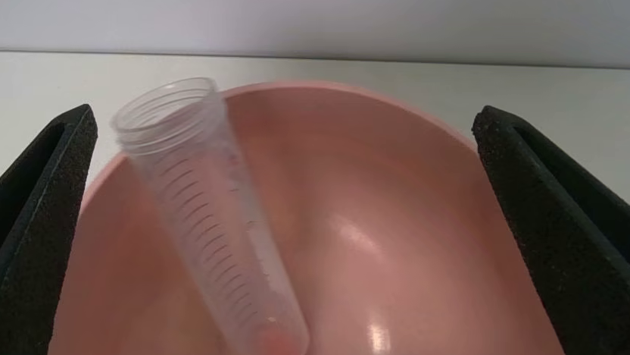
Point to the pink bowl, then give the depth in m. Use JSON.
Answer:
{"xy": [411, 186], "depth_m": 0.187}

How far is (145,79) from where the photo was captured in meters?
0.232

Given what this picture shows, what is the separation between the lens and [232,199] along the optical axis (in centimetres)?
14.3

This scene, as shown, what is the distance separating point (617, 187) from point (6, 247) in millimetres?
265

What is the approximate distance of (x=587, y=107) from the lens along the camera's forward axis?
27.1 cm

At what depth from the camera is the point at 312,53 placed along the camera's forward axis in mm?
253

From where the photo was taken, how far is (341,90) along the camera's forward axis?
6.41 inches

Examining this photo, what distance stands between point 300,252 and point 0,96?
0.531 feet

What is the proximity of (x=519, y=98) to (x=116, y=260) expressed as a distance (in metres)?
0.215

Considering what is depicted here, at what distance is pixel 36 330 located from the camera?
3.23 inches

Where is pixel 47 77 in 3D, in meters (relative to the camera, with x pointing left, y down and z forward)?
(0.132, -0.049, 0.223)

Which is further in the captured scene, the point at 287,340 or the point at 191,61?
the point at 191,61

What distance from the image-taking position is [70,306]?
124 millimetres

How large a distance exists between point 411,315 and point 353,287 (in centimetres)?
2.4

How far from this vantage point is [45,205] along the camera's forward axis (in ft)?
0.278

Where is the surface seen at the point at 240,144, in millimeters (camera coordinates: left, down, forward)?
(27, -12, 172)

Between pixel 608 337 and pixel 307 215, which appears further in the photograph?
pixel 307 215

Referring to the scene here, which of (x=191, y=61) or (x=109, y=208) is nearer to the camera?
(x=109, y=208)
